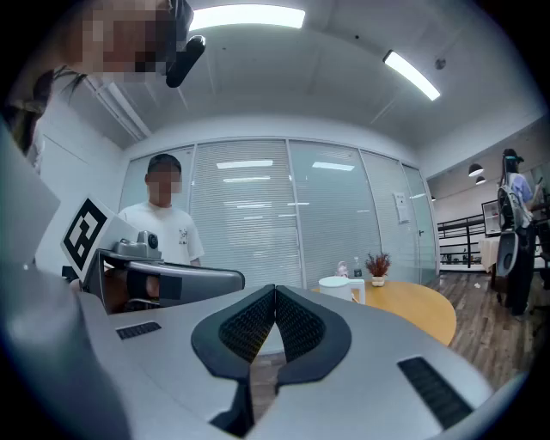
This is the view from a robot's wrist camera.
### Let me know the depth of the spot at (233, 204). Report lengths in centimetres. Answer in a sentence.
In this image, the depth of the spot at (233, 204) is roughly 117.1 centimetres.

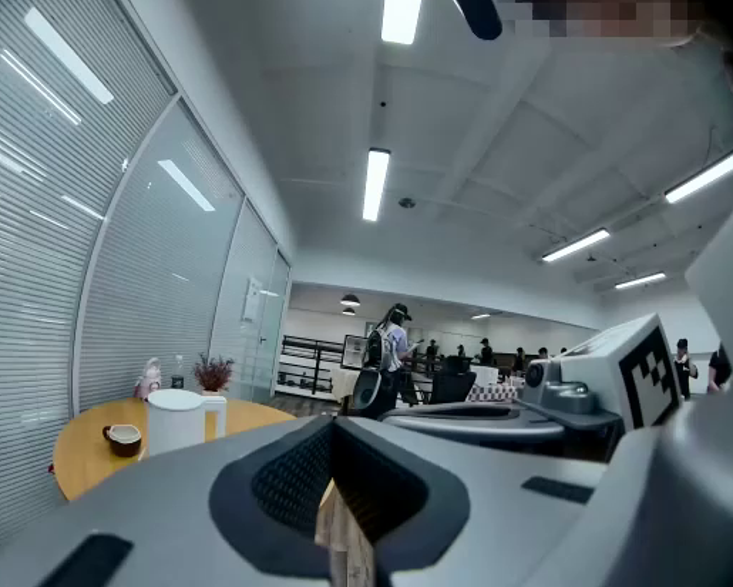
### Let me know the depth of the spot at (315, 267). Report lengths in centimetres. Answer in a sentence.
In this image, the depth of the spot at (315, 267) is roughly 376.7 centimetres.

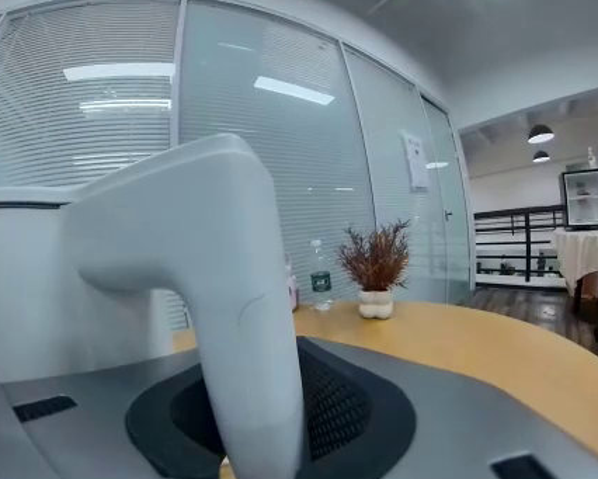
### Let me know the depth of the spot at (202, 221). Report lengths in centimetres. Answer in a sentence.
In this image, the depth of the spot at (202, 221) is roughly 6.1 centimetres.

